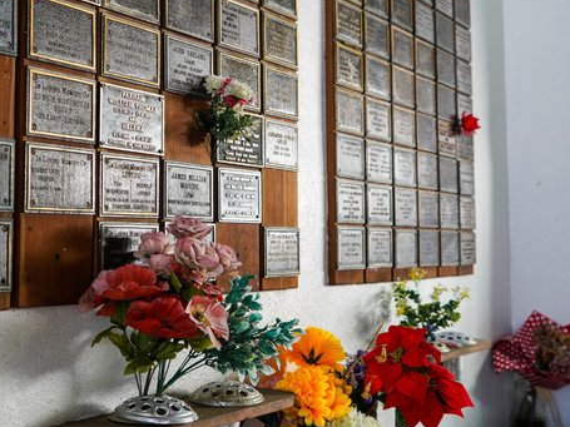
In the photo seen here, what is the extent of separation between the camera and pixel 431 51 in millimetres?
3077

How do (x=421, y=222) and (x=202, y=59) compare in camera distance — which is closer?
(x=202, y=59)

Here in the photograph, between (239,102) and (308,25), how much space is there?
0.58m

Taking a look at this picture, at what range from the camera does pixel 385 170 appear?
2696mm

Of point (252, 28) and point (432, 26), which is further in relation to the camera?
point (432, 26)

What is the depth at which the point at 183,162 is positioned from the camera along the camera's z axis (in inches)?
72.4

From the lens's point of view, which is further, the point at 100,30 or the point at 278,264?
the point at 278,264

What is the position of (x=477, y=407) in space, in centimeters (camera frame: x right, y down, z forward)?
(74, 75, 332)

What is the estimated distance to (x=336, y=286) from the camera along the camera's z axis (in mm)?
2411

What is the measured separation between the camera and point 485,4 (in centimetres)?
366

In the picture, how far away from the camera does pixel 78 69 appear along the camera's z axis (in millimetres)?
1578

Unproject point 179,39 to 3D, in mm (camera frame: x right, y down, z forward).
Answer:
(-234, -387, 1840)

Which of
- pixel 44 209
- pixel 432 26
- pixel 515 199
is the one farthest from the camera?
pixel 515 199

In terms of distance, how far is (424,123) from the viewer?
2.98 meters

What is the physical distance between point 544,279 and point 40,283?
2670 mm

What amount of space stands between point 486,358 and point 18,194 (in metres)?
2.41

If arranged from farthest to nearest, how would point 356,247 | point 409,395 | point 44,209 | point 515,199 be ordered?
point 515,199
point 356,247
point 409,395
point 44,209

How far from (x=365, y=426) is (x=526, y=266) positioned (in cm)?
197

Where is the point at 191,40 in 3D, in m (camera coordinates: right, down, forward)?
(-0.21, -0.39, 1.88)

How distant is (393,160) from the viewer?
2.75m

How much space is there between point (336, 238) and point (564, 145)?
170 centimetres

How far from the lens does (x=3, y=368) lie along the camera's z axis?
1.43 meters

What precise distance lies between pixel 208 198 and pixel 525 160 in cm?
221
